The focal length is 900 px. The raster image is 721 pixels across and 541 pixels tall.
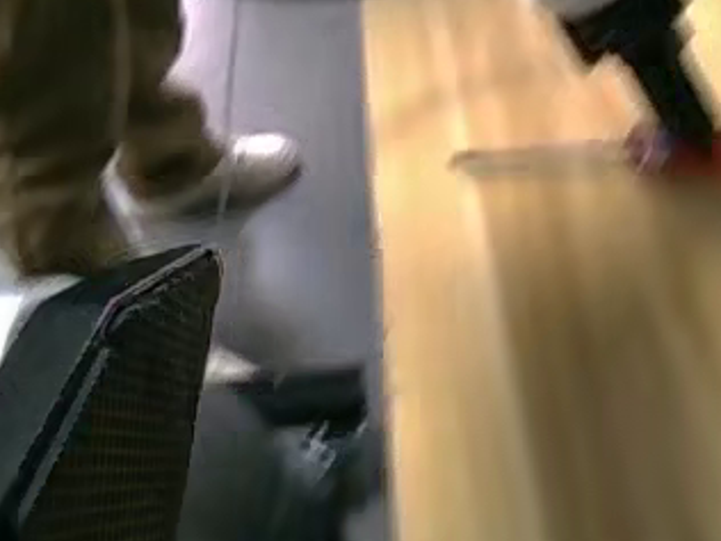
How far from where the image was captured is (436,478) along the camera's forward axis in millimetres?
351

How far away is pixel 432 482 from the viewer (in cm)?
34.9

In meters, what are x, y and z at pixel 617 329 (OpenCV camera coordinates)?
(0.114, 0.026, 0.395)

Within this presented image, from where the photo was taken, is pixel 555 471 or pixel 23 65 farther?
pixel 23 65

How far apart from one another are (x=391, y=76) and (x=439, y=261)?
0.17 metres

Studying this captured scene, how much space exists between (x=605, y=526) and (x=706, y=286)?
136 millimetres

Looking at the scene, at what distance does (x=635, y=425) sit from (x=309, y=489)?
17.5 cm

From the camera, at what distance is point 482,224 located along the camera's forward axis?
0.45 metres

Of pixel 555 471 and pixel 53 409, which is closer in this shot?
pixel 53 409

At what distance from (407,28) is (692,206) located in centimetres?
24.2

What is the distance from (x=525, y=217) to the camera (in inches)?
17.77

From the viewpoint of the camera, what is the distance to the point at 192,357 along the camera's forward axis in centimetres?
9.6

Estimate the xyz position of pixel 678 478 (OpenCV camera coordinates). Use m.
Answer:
(0.122, 0.079, 0.342)

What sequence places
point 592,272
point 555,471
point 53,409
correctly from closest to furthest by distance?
point 53,409
point 555,471
point 592,272

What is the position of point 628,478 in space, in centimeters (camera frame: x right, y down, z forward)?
(10.3, 7.9, 34.4)

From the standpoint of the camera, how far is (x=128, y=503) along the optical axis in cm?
7.9

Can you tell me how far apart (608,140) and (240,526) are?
27.6 cm

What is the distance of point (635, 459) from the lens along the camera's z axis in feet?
1.15

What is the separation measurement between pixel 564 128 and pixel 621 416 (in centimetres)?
19.6

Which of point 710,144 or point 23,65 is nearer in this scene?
point 710,144

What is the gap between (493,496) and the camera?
344mm

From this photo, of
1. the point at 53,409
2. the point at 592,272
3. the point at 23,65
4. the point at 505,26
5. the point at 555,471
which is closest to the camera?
the point at 53,409

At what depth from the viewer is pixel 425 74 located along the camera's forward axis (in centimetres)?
55.5
